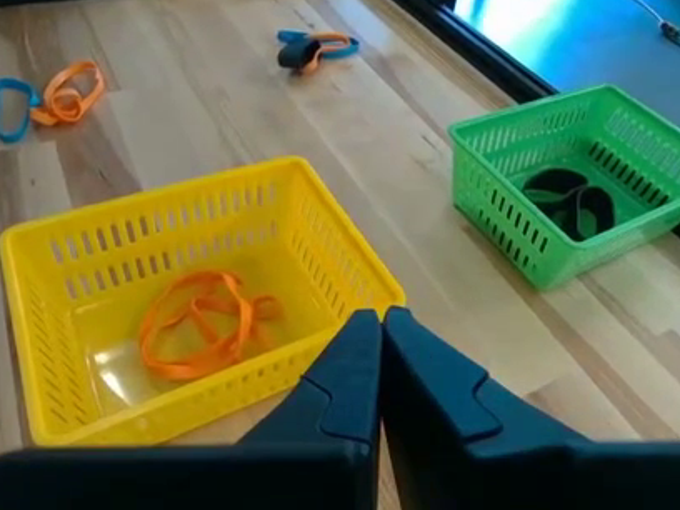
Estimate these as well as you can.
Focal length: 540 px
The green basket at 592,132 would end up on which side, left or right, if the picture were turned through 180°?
Left.
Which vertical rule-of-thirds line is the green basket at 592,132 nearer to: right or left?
Right.
